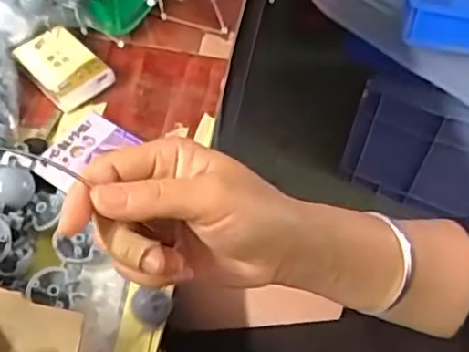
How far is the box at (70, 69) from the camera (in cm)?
58.2
